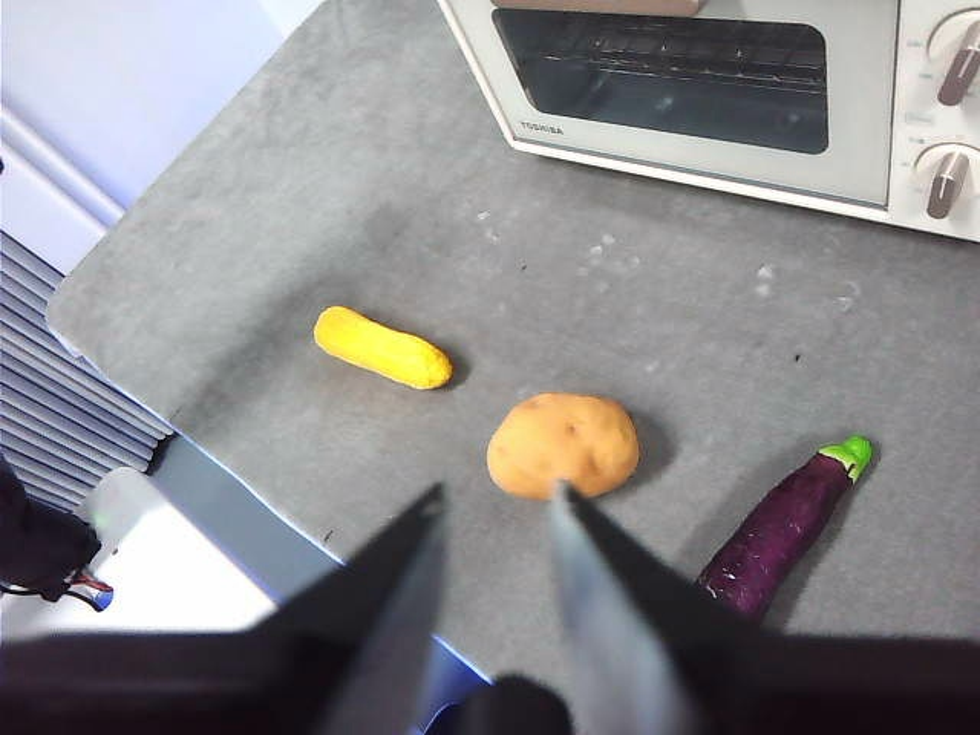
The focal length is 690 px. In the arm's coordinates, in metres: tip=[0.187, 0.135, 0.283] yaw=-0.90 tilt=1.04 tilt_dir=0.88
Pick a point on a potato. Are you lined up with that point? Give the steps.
Potato: at (570, 437)
Going straight down, the gripper lands at: (677, 728)
Offset right in the image: about -0.031 m
Offset up in the image: about 0.136 m
Image right, in the arm's axes = (cos(yaw), sin(yaw)) = (cos(-0.90), sin(-0.90)) = (0.622, -0.783)
Image up, in the arm's axes = (-sin(yaw), cos(yaw)) = (0.783, 0.622)
Move = offset right * image right + offset up * image up = -0.031 * (0.622, -0.783) + 0.136 * (0.783, 0.622) = (0.087, 0.109) m
New position = tip + move = (0.187, 0.135) + (0.087, 0.109) = (0.274, 0.244) m
Distance to move = sqrt(0.087^2 + 0.109^2) = 0.139 m
Lined up (within 0.02 m)? 0.139 >= 0.02, so no
